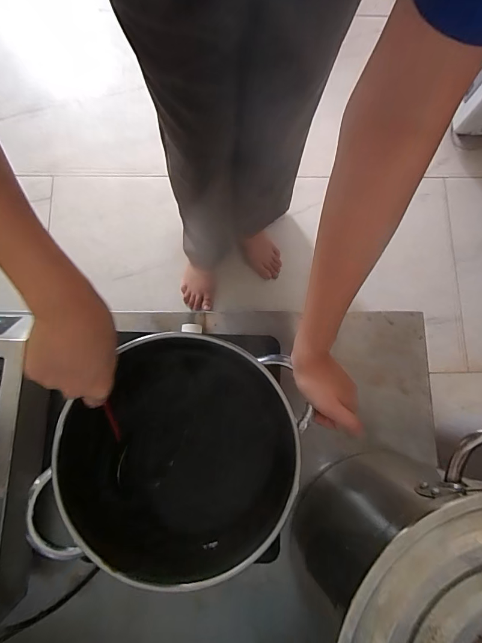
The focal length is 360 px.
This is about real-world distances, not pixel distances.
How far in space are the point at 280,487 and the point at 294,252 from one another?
687 mm

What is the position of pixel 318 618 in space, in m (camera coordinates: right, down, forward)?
(0.087, 0.334, 0.405)

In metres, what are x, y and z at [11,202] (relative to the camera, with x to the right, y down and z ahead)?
(-0.180, -0.093, 0.283)

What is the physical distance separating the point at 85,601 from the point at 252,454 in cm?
35.1

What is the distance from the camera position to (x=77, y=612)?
21.33 inches

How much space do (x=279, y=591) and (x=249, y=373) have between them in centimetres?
37.1

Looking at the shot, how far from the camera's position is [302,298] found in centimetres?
100.2

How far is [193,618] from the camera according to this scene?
1.839 ft

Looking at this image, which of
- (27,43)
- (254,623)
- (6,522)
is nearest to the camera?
(6,522)

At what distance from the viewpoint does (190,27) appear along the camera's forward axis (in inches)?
15.98

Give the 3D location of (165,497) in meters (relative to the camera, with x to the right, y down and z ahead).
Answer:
(-0.098, 0.229, 0.468)

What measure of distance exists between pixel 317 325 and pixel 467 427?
88.0 cm

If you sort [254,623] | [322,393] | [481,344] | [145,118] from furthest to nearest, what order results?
[145,118] → [481,344] → [254,623] → [322,393]

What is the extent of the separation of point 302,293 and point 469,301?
0.482 metres

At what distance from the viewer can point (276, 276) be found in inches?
39.92

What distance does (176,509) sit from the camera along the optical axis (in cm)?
46.5

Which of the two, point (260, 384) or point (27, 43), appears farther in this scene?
point (27, 43)

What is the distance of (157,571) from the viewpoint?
1.393 feet

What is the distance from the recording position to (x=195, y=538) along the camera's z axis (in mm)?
451

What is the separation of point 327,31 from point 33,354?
0.504 metres

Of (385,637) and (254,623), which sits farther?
(254,623)

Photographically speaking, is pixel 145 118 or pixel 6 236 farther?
pixel 145 118

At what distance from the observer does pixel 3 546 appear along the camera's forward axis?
45.2 cm
